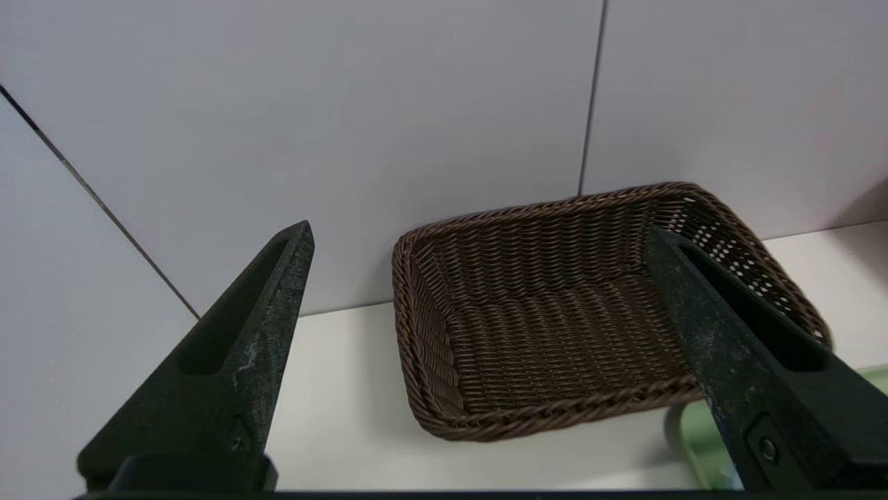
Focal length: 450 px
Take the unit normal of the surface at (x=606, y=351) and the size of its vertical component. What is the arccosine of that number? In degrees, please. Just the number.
1
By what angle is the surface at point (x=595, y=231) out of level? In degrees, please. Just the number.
83
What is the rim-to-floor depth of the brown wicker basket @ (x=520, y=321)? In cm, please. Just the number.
9.6
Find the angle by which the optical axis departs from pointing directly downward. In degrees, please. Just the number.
45
